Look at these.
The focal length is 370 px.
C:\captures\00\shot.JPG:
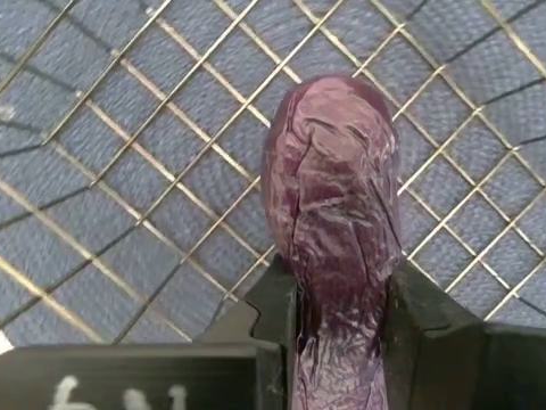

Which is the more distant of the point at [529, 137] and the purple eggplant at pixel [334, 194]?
the point at [529, 137]
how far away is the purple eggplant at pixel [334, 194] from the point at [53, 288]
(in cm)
about 17.1 cm
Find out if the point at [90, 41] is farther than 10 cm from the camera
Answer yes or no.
yes
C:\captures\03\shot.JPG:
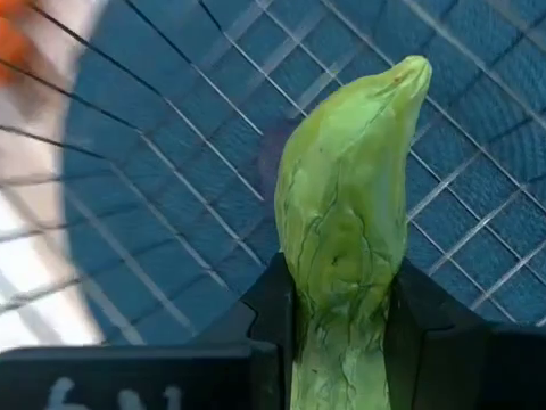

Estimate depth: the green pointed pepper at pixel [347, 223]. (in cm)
about 7.5 cm
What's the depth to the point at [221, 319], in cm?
about 6.7 cm
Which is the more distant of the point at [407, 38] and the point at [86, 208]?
the point at [86, 208]
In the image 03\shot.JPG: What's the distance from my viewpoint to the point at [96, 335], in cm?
about 23.6 cm
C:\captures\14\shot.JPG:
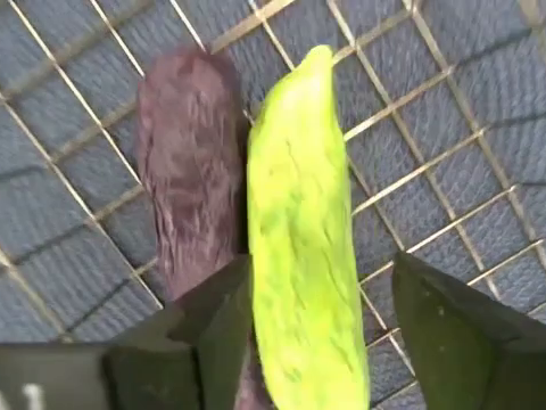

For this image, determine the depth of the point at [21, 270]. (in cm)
about 16.3 cm
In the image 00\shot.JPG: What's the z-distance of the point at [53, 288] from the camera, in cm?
about 19.1 cm
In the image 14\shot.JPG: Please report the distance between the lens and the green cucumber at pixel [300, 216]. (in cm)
about 11.8 cm
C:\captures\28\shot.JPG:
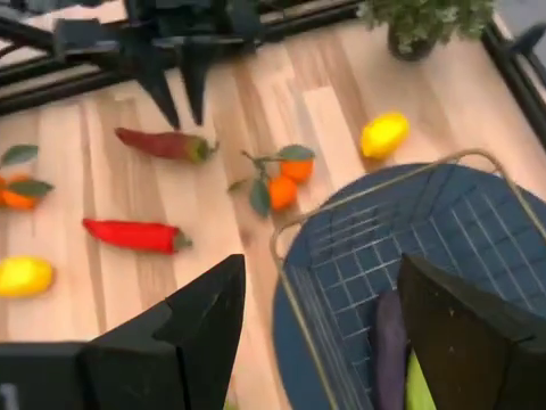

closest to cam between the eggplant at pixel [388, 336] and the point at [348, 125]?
the eggplant at pixel [388, 336]
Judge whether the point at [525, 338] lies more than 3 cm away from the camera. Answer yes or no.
yes
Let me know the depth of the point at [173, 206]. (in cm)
about 48.5 cm
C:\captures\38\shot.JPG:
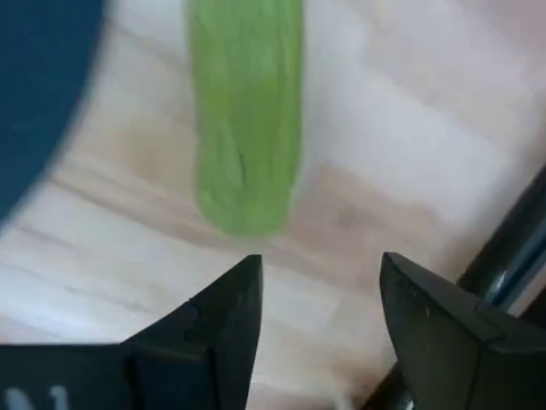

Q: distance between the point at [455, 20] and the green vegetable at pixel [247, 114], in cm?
about 9.9 cm
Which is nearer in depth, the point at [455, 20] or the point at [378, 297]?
the point at [455, 20]
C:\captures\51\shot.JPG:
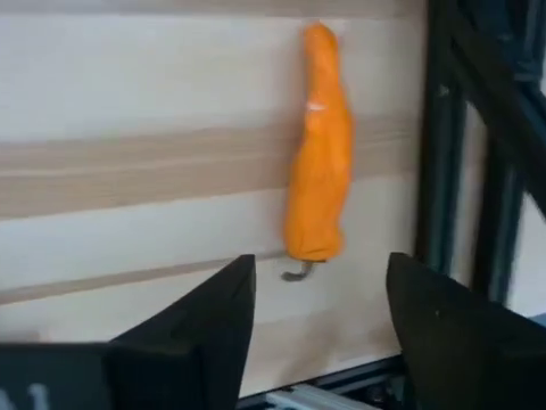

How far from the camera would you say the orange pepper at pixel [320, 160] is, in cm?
about 19.4 cm
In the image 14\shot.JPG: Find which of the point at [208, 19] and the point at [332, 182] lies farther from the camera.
the point at [208, 19]
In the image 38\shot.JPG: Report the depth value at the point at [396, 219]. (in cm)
about 18.9 cm
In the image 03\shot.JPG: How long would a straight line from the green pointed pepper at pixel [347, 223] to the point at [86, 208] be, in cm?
about 20.8 cm
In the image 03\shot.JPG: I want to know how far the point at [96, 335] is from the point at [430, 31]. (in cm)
about 26.6 cm
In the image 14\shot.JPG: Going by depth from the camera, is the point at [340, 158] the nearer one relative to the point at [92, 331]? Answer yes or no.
yes
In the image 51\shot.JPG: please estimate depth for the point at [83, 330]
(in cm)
about 20.8 cm
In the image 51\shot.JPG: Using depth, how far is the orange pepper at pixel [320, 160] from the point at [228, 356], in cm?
about 13.5 cm
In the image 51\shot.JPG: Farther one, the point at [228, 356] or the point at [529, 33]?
the point at [529, 33]
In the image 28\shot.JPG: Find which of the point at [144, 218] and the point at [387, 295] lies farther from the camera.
the point at [144, 218]
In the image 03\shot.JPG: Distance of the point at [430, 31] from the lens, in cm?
about 19.4 cm
